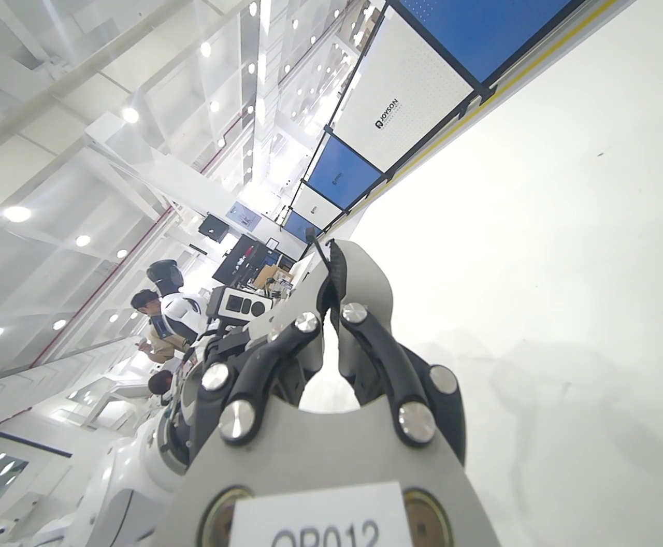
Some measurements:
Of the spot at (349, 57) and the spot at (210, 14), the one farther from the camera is the spot at (349, 57).
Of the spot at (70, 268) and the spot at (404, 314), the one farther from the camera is the spot at (70, 268).
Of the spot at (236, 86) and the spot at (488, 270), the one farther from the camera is the spot at (236, 86).
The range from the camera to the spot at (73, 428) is 3.97 m.
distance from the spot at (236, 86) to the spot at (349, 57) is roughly 2.55 m
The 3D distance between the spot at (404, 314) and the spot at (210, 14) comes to 5.62 m.
